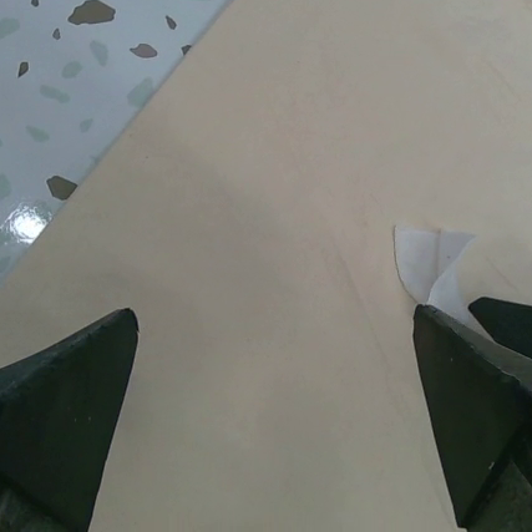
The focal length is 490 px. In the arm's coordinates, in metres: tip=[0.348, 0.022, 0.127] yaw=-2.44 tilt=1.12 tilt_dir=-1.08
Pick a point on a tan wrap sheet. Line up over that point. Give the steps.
Tan wrap sheet: at (389, 80)
Spot straight below the gripper: (195, 330)
Offset right in the picture ≈ 0.126 m
Offset up in the picture ≈ 0.174 m
Picture right, in the arm's axes = (cos(yaw), sin(yaw)) = (cos(-2.44), sin(-2.44)) = (-0.764, -0.645)
Picture up, in the arm's axes = (-sin(yaw), cos(yaw)) = (0.645, -0.764)
Move = offset right × picture right + offset up × picture up = 0.126 × (-0.764, -0.645) + 0.174 × (0.645, -0.764) = (0.016, -0.214) m
Goal = tip + move = (0.348, 0.022) + (0.016, -0.214) = (0.364, -0.192) m
Distance to move = √(0.016² + (-0.214)²) = 0.215 m
Lined up to begin with (within 0.02 m)? 0.215 ≥ 0.02, so no
